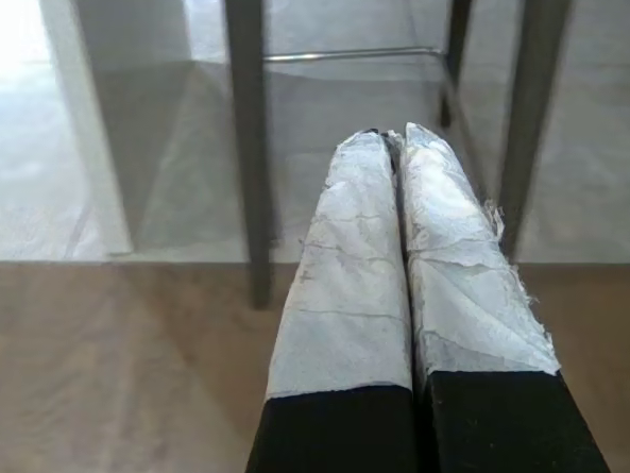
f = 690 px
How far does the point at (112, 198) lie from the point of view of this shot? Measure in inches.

39.8 in or so.

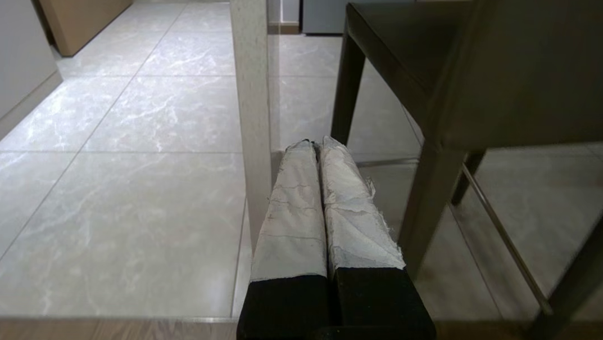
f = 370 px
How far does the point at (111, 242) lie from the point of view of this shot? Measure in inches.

37.9 in or so.

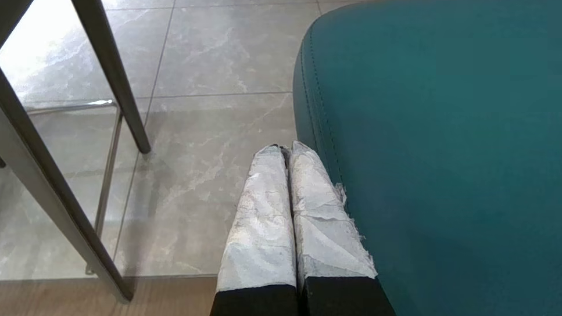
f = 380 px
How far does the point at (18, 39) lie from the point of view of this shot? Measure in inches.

55.9 in or so.

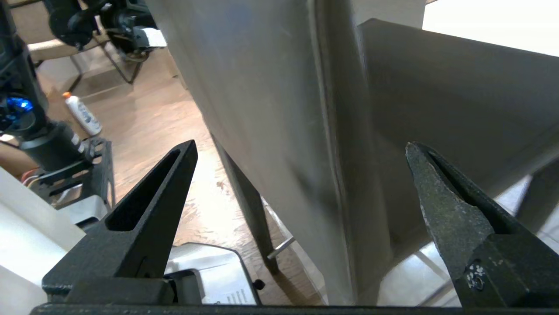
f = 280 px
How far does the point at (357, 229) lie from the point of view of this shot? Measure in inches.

7.4 in or so.

